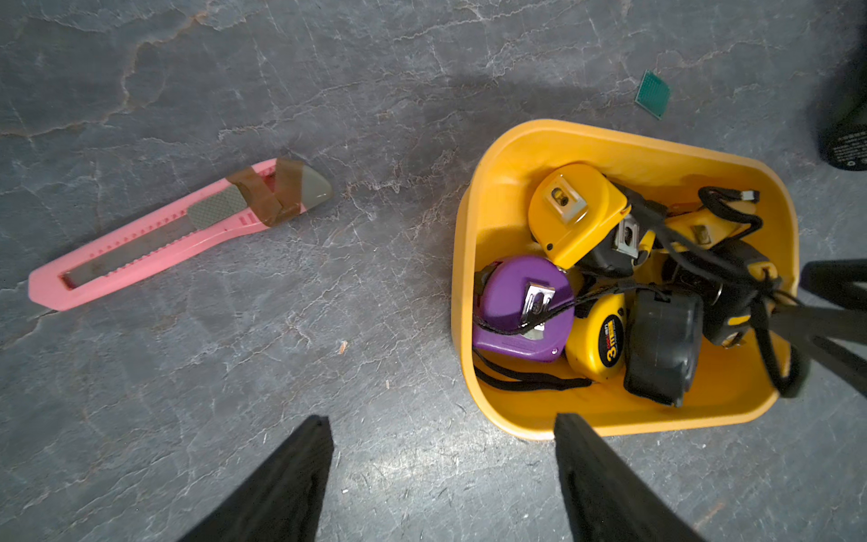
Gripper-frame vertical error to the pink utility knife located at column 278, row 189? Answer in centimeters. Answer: Up 4.4 centimeters
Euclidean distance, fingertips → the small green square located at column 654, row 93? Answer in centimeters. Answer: About 31.9 centimeters
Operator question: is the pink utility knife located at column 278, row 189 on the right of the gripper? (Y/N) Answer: N
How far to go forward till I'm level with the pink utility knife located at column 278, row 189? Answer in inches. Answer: About 4.6 inches
